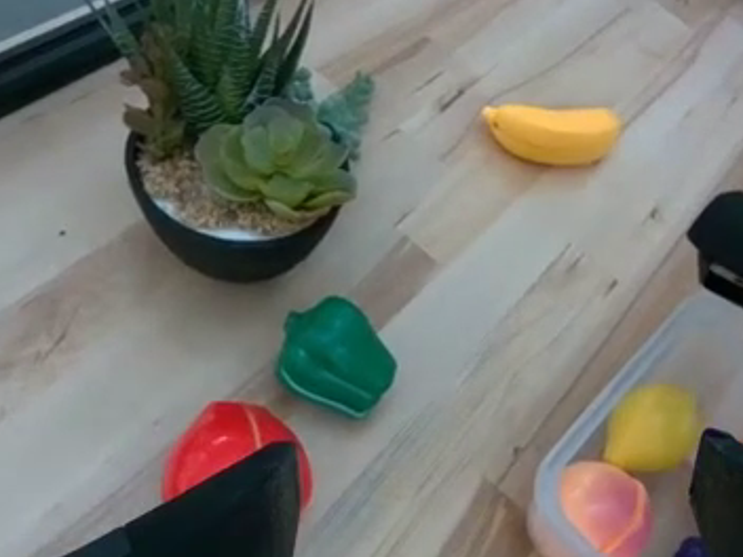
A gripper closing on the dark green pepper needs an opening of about 55mm.
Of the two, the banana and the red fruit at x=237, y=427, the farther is the banana.
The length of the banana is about 84mm.
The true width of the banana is 33mm.
